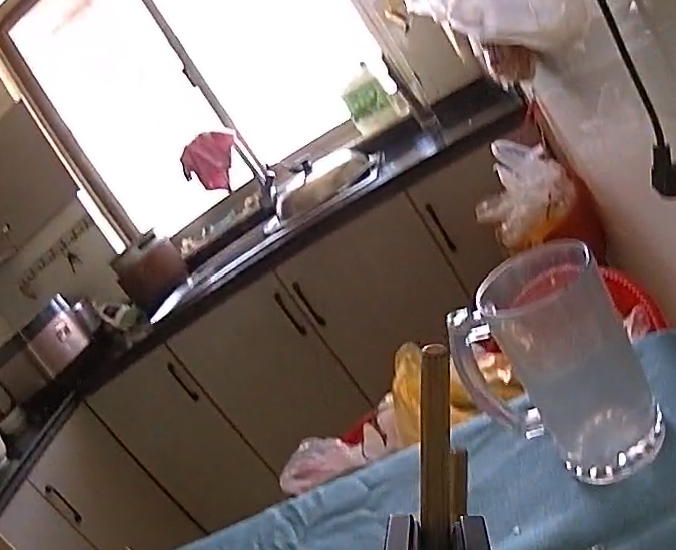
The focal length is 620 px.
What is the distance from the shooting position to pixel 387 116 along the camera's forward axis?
73.90 inches

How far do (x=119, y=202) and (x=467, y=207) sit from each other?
1.325 meters

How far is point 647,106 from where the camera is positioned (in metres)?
0.488

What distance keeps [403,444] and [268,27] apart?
1.510 metres

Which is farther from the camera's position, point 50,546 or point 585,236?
point 50,546

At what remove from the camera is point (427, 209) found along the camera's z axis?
1.392 metres

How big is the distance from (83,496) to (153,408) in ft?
1.054

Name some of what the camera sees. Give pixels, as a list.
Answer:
- glass mug [575, 372]
- upright chopstick [433, 443]

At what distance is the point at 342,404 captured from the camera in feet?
5.217

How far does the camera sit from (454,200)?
4.521 ft

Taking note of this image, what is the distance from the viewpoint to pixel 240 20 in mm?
1890

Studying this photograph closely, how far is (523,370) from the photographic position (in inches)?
14.81

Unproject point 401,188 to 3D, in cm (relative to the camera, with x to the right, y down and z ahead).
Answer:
(13.9, -19.7, 138.7)

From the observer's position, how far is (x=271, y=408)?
63.65 inches

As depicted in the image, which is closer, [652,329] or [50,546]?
[652,329]

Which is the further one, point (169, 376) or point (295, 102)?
point (295, 102)

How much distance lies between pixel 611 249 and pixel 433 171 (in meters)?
0.430

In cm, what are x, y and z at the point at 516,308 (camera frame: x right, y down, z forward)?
(10.5, 1.8, 35.3)
